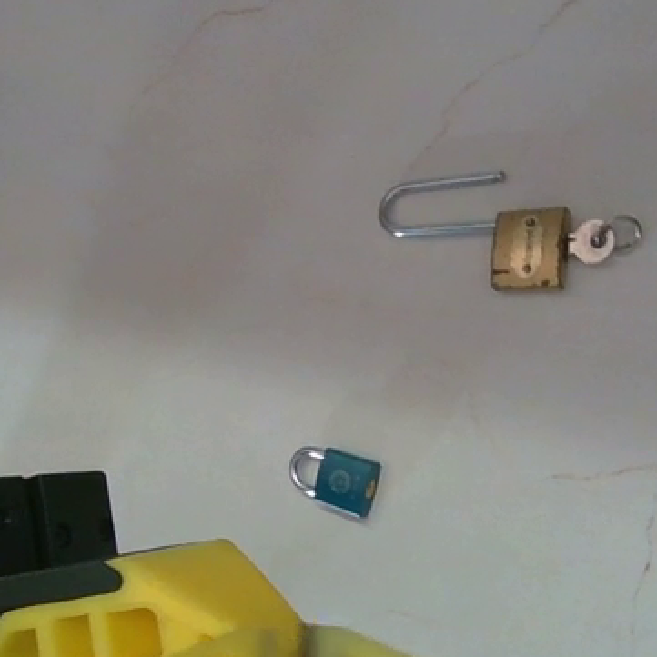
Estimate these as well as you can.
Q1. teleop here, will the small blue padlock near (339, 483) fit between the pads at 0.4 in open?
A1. Nope.

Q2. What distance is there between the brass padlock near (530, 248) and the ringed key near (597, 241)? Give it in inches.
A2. 0.9 in.

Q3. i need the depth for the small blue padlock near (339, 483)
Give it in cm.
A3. 31.0 cm.

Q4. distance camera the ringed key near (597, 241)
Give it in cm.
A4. 25.8 cm.

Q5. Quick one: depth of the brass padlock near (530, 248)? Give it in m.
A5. 0.265 m.

